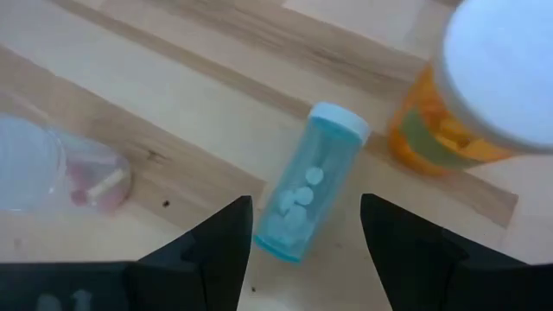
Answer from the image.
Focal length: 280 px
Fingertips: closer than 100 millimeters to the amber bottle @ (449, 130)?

yes

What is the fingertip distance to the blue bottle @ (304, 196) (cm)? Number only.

0.7

